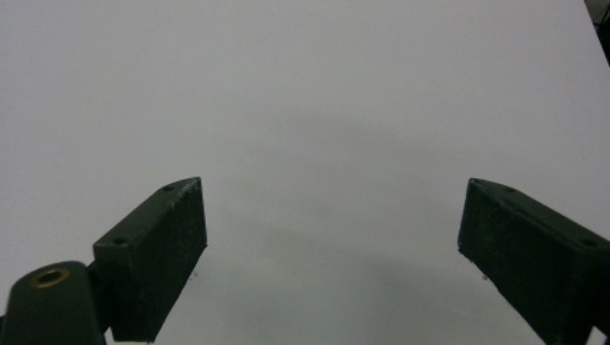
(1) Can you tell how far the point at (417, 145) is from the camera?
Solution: Its depth is about 15.8 centimetres.
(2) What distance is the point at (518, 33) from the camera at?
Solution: Somewhere near 22.1 centimetres.
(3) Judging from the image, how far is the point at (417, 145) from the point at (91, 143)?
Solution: About 16.1 centimetres apart.
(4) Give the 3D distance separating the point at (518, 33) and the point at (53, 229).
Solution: I'd say 29.7 centimetres.
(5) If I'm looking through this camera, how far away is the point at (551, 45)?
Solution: About 21.4 centimetres.
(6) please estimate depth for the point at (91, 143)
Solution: Estimated at 15.1 centimetres.
